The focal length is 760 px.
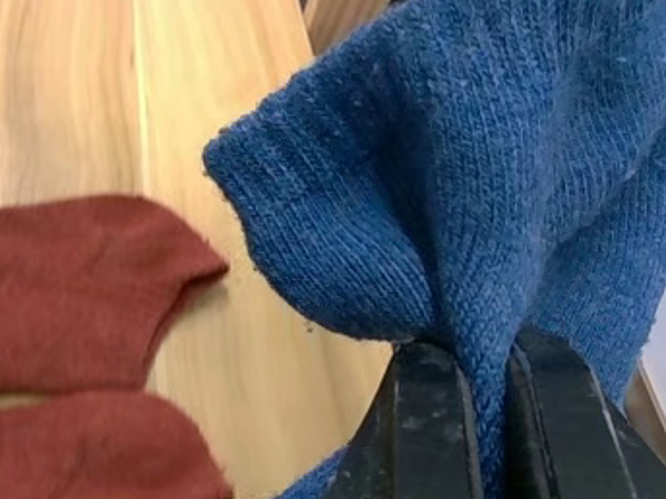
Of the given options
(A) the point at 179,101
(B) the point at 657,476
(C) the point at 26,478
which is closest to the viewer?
(B) the point at 657,476

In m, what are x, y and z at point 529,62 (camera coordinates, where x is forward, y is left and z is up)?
(0.093, -0.025, 0.023)

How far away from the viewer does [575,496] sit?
0.062m

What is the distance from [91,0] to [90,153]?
0.367 feet

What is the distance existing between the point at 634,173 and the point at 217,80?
1.084 feet

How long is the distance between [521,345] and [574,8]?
0.045 m

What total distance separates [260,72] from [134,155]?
0.102 meters

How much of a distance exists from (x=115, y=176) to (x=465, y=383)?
0.294m

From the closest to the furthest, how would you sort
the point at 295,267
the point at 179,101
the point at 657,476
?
the point at 657,476
the point at 295,267
the point at 179,101

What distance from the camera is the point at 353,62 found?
96 mm

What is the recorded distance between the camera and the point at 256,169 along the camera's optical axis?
100mm

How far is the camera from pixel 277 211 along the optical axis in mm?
99

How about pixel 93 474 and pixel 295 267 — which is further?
pixel 93 474

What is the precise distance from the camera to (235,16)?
0.454 m

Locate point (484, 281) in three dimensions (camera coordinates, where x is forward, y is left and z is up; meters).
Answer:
(0.087, -0.018, -0.004)

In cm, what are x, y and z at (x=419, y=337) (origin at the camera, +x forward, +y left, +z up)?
(9.2, -1.1, -1.1)

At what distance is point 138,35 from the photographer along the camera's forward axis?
414mm

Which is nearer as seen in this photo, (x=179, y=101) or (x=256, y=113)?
(x=256, y=113)

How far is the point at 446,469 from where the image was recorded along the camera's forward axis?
0.067 meters

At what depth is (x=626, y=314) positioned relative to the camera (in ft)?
0.370

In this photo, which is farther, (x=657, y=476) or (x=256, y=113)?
(x=256, y=113)

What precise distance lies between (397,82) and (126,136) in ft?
0.968

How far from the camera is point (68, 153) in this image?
34.9 centimetres
